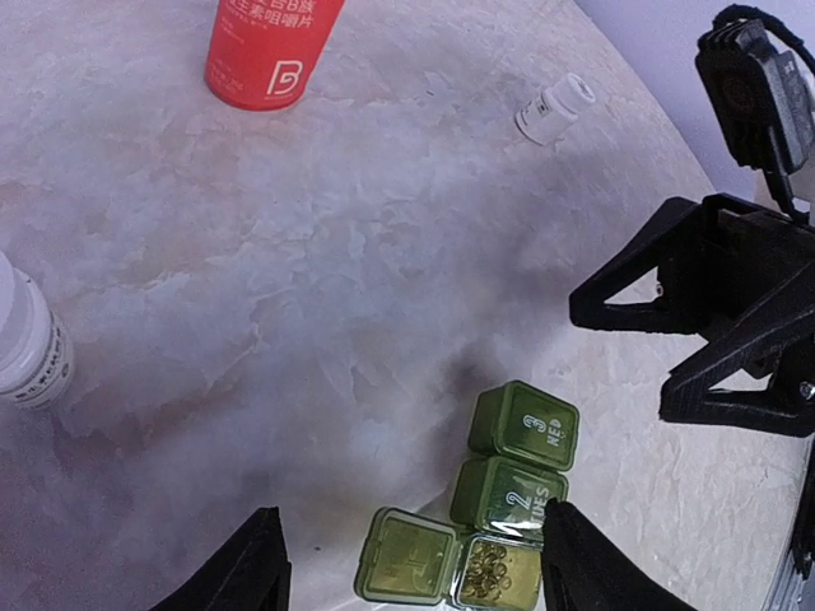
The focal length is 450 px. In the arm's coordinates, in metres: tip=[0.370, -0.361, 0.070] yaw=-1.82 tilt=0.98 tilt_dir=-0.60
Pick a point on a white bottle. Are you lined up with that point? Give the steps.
White bottle: at (35, 343)
Going straight down, the gripper lands at: (373, 524)
Gap right in the picture ≈ -0.095 m
Gap up in the picture ≈ 0.035 m
Picture right, in the arm's axes = (cos(yaw), sin(yaw)) = (cos(-1.82), sin(-1.82)) = (-0.247, -0.969)
Picture up, in the arm's axes = (-sin(yaw), cos(yaw)) = (0.969, -0.247)
Move = gap right × picture right + gap up × picture up = -0.095 × (-0.247, -0.969) + 0.035 × (0.969, -0.247) = (0.057, 0.083) m
Target = tip + move = (0.370, -0.361) + (0.057, 0.083) = (0.427, -0.278) m
Length of the move = √(0.057² + 0.083²) = 0.101 m
Lined up (within 0.02 m)? 0.101 ≥ 0.02, so no
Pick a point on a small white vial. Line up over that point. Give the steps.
Small white vial: at (558, 105)
Going straight down, the gripper lands at: (373, 524)
Gap right in the picture ≈ 0.119 m
Gap up in the picture ≈ 0.228 m
Picture right, in the arm's axes = (cos(yaw), sin(yaw)) = (cos(-1.82), sin(-1.82)) = (-0.247, -0.969)
Picture up, in the arm's axes = (-sin(yaw), cos(yaw)) = (0.969, -0.247)
Move = gap right × picture right + gap up × picture up = 0.119 × (-0.247, -0.969) + 0.228 × (0.969, -0.247) = (0.192, -0.172) m
Target = tip + move = (0.370, -0.361) + (0.192, -0.172) = (0.562, -0.533) m
Length of the move = √(0.192² + (-0.172)²) = 0.258 m
Lined up before moving (within 0.02 m)? 0.258 ≥ 0.02, so no
